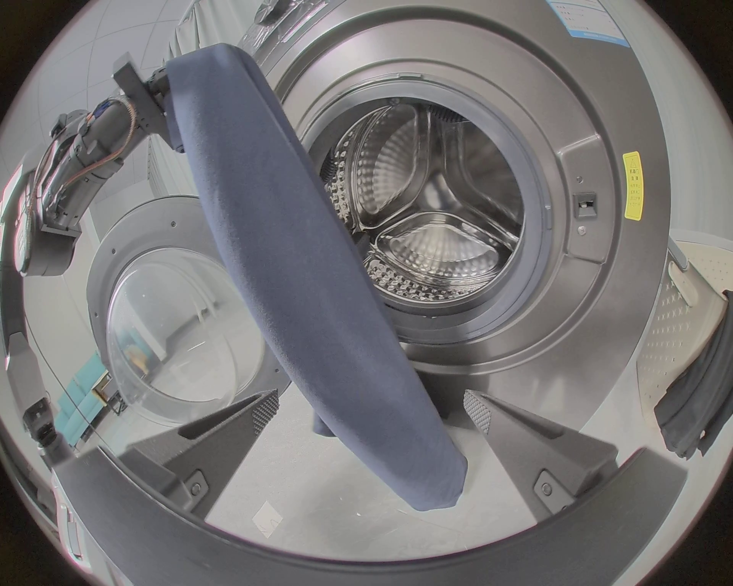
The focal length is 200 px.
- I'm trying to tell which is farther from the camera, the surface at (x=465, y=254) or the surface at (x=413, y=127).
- The surface at (x=465, y=254).
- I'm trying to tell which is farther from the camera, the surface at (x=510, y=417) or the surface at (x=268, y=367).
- The surface at (x=268, y=367).
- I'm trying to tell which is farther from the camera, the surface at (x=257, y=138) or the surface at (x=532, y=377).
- The surface at (x=532, y=377).
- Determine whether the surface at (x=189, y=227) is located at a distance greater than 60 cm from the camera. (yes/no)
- No.
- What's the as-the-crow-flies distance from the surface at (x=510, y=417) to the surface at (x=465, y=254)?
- Roughly 47 cm.
